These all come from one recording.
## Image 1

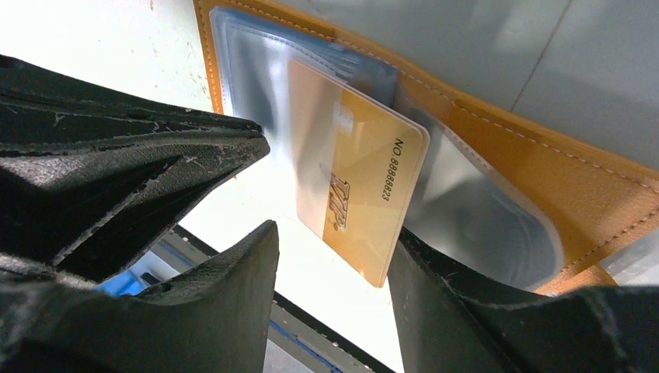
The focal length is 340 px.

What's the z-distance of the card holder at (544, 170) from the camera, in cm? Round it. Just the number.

9

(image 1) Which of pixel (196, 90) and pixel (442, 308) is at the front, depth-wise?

pixel (442, 308)

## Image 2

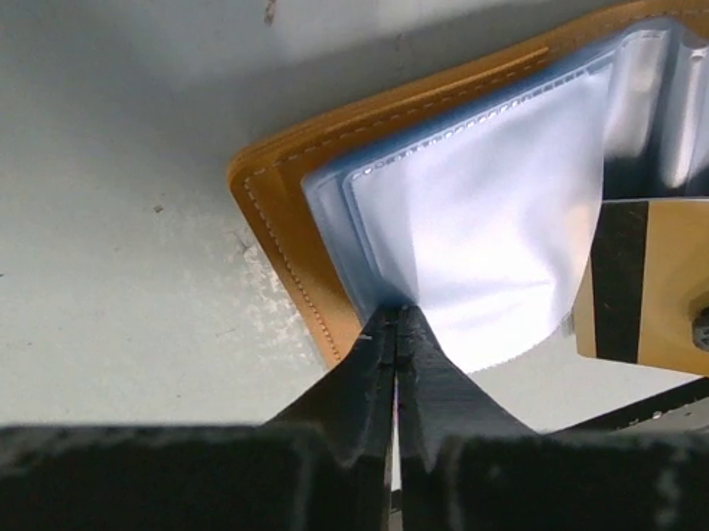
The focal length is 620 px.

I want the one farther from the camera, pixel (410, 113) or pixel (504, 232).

pixel (504, 232)

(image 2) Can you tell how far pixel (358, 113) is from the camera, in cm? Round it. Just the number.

10

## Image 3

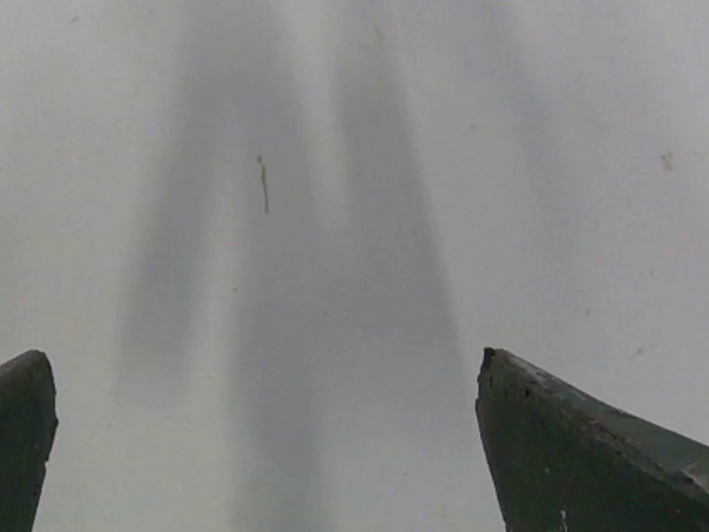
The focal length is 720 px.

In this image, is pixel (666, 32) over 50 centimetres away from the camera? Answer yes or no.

no

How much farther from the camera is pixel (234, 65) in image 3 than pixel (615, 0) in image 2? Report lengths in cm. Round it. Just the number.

19

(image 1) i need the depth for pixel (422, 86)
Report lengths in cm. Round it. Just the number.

10

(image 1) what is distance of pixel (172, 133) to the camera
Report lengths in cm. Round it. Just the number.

11

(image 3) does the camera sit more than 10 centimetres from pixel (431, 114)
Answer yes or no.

yes

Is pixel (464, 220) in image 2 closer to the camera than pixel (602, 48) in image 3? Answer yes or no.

yes

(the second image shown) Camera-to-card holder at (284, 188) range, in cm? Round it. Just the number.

11

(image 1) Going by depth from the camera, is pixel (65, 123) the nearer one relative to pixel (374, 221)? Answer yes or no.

yes

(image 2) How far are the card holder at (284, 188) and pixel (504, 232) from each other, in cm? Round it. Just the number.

5

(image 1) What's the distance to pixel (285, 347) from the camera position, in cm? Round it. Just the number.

38

